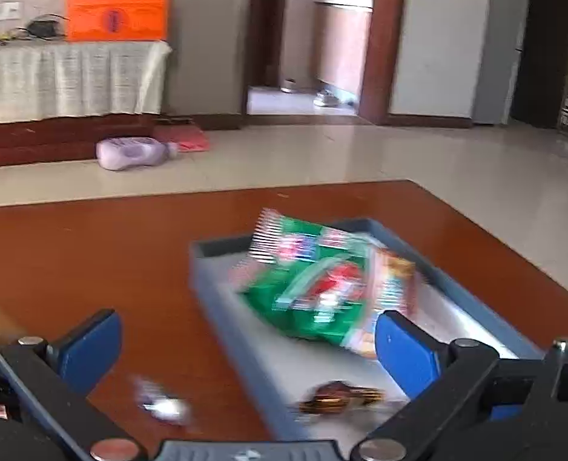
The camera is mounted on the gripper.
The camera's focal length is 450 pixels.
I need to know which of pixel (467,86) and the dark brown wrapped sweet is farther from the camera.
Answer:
Pixel (467,86) is deeper.
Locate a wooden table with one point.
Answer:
(81,255)
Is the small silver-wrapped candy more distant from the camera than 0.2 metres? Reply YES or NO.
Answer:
YES
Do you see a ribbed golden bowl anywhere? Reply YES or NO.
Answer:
NO
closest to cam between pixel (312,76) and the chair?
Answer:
The camera can't see the chair from here.
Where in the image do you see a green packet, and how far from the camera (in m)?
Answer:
(310,300), 0.30 metres
